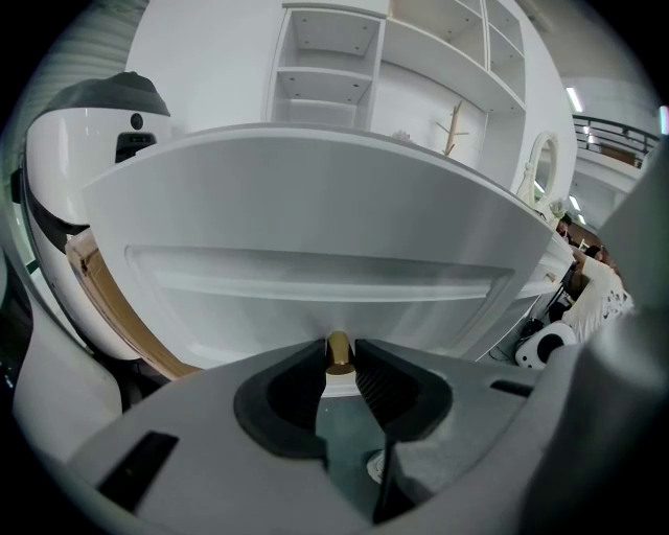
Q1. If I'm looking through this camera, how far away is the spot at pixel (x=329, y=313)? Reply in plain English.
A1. I'd estimate 0.103m.

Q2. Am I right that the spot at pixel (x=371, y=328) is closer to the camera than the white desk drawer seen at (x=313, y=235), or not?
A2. no

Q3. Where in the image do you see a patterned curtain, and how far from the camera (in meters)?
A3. I can't find the patterned curtain in this picture.

